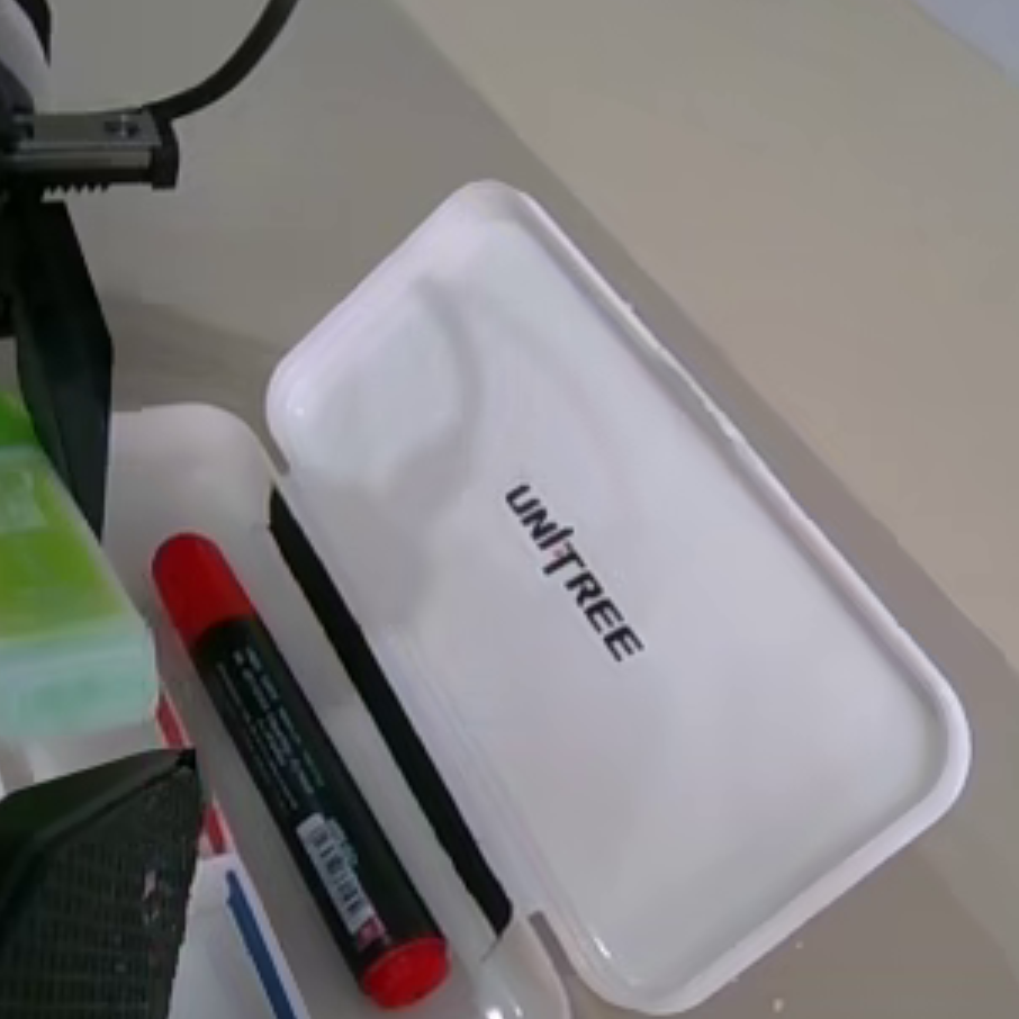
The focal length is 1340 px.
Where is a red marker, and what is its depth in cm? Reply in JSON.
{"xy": [382, 926], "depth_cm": 25.0}
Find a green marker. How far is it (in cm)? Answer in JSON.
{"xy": [52, 646], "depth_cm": 22.3}
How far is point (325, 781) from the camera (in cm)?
27.0
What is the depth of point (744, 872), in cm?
25.7
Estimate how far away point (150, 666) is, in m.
0.235
